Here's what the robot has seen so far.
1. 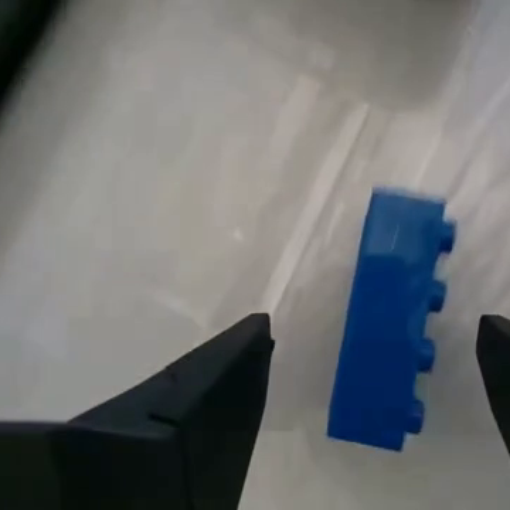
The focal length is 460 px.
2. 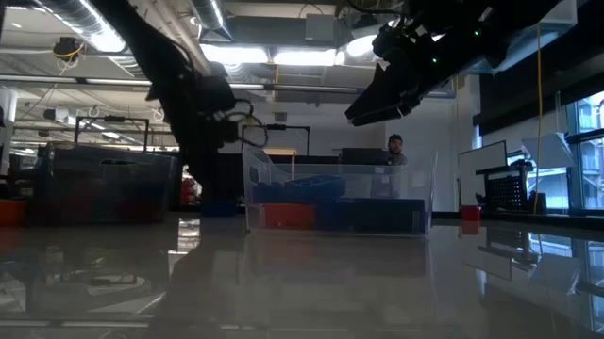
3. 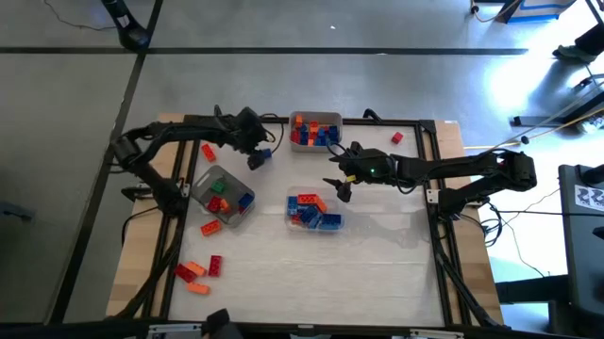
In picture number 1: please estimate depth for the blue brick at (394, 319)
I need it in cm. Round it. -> 12 centimetres
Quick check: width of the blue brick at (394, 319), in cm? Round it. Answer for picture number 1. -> 2 centimetres
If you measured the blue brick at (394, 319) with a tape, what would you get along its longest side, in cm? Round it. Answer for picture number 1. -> 6 centimetres
